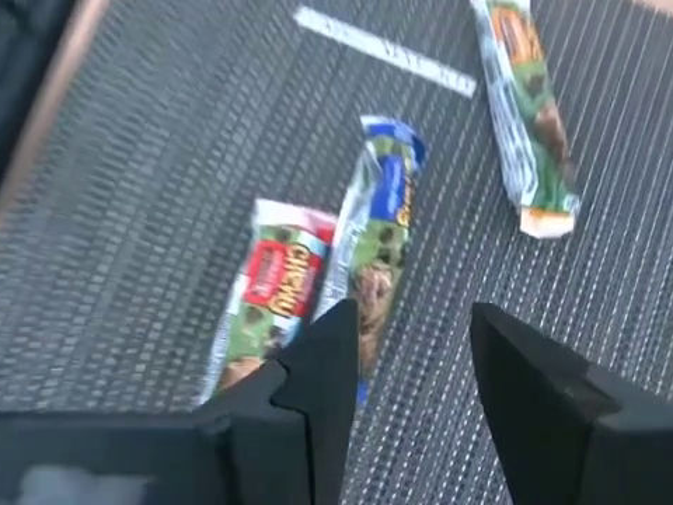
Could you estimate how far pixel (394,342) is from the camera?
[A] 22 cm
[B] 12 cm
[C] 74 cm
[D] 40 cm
A
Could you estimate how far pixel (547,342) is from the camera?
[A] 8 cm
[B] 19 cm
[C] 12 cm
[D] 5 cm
A
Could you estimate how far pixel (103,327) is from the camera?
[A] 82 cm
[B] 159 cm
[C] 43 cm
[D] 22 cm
D
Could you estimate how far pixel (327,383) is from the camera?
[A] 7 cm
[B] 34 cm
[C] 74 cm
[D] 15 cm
A
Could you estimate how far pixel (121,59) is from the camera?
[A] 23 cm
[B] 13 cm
A
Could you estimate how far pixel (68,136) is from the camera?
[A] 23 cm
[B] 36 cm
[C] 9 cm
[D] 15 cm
A
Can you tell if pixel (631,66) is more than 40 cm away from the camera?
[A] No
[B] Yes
A
